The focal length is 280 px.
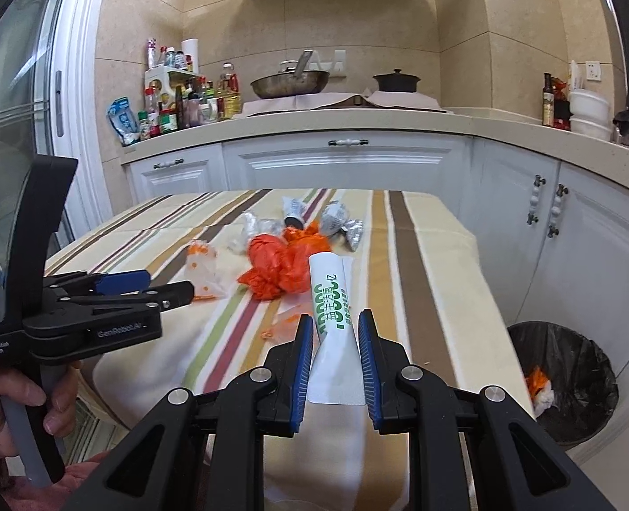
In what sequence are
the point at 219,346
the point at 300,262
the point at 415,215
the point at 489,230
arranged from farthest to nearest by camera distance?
the point at 489,230 → the point at 415,215 → the point at 300,262 → the point at 219,346

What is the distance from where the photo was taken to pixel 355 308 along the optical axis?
0.228 m

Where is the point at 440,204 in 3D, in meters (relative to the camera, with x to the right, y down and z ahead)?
(0.228, -0.093, 0.454)

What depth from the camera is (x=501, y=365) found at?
150 millimetres

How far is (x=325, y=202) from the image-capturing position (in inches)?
19.39

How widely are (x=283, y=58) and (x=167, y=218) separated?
3.465ft

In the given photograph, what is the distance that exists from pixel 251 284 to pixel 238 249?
99mm

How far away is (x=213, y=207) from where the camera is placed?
521 millimetres

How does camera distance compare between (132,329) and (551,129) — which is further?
(551,129)

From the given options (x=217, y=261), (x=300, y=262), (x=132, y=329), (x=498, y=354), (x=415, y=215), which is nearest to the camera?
(x=132, y=329)

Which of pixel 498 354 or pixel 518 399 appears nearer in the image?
pixel 518 399

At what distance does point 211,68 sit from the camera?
1.094 meters

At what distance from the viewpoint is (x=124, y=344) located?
111 mm

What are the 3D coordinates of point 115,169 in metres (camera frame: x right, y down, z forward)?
(-0.711, -0.298, 0.748)

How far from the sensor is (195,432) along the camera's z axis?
6.4 centimetres

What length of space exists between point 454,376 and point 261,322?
154 millimetres

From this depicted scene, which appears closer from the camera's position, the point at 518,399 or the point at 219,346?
the point at 518,399

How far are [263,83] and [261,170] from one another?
38.8cm

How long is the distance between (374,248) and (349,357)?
229 mm

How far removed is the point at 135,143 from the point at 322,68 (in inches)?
33.99

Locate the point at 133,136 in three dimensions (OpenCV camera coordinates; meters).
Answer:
(-0.658, -0.419, 0.756)

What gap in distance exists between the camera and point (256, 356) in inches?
7.40

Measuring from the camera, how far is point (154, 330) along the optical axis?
12.7 cm
